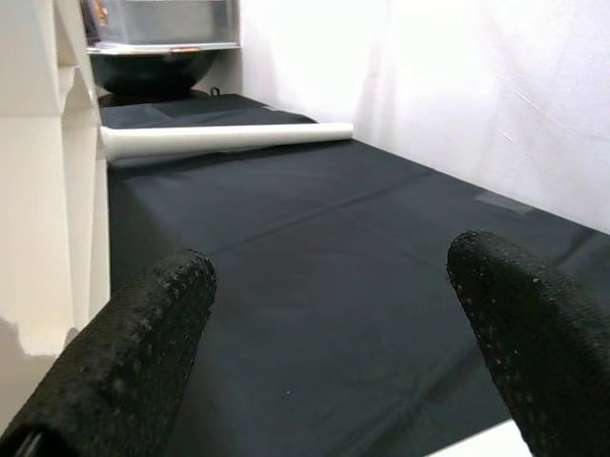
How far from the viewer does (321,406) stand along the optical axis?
0.701ft

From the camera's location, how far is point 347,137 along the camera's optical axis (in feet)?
2.31

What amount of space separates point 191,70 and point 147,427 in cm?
100.1

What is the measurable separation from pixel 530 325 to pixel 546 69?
46.8cm

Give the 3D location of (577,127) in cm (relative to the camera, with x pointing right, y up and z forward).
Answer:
(29.0, 11.2, 41.8)

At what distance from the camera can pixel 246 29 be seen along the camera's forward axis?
2.877 feet

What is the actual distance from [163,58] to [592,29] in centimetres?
79.4

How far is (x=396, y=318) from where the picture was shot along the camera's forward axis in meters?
0.28

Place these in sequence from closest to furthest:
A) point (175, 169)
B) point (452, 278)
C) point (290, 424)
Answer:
point (452, 278)
point (290, 424)
point (175, 169)

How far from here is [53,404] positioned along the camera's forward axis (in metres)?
0.05

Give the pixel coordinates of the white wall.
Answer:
[477,86]

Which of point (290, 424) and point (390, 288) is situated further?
point (390, 288)

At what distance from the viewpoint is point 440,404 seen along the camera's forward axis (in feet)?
0.71

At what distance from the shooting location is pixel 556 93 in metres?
0.43

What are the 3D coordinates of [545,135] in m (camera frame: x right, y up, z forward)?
(0.272, 0.110, 0.446)

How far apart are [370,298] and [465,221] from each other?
0.614 feet

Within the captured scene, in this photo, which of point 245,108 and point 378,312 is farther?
point 245,108

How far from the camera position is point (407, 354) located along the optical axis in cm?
25.0
